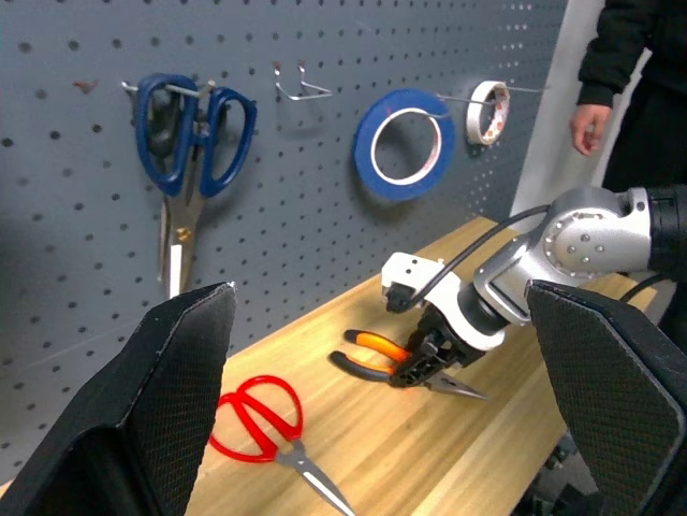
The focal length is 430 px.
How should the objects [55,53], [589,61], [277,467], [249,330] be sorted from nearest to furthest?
[55,53] < [277,467] < [249,330] < [589,61]

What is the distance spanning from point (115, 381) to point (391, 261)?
1.106ft

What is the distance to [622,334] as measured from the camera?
7.1 centimetres

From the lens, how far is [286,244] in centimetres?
43.0

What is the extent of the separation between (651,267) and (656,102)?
2.539 feet

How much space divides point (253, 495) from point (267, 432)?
5.6cm

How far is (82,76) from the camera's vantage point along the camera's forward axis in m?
0.250

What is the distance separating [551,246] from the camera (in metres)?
0.291

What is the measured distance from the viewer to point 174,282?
1.089 feet

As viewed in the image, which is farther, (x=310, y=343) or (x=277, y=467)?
(x=310, y=343)

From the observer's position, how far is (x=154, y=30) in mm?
264

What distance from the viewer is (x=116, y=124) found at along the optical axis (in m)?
0.273

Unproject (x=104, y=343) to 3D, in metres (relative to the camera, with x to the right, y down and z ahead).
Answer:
(-0.188, 0.066, 0.337)

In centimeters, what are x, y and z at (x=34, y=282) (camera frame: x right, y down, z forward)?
(-20.4, 1.4, 28.1)

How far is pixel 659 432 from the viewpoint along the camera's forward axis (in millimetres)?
60

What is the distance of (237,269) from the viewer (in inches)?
15.76

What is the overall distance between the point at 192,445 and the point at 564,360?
0.246ft

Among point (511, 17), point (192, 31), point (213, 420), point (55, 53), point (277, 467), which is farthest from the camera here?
point (511, 17)

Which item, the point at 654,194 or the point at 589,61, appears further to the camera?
the point at 589,61

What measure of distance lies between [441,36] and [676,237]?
1.047ft

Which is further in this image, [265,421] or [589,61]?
[589,61]

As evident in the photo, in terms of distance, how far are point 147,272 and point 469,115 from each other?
0.438 m

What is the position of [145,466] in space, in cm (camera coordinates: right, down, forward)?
(-2.9, 3.0, 6.2)
